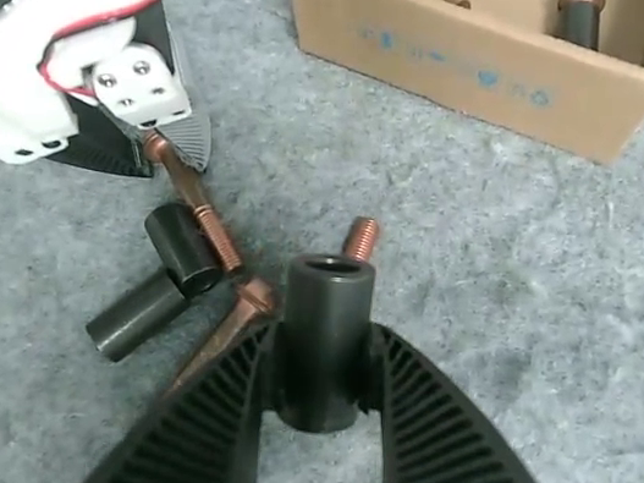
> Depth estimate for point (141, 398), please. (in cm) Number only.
20.2
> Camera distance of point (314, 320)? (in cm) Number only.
11.9
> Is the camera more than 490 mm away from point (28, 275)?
No.
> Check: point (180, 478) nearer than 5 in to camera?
Yes.
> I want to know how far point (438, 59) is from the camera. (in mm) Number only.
222
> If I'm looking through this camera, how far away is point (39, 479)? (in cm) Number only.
19.3
